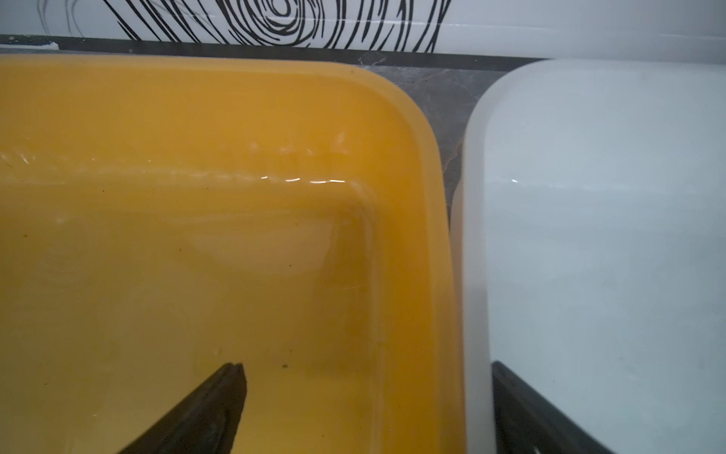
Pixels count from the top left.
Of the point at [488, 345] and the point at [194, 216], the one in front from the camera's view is the point at [488, 345].
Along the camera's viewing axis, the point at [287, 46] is 10.0 inches out.
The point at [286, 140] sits 5.8 inches from the camera.
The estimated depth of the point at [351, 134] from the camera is 5.3 inches.
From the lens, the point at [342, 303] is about 5.9 inches away.
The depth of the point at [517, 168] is 6.2 inches.
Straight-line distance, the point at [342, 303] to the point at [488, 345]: 3.4 inches.
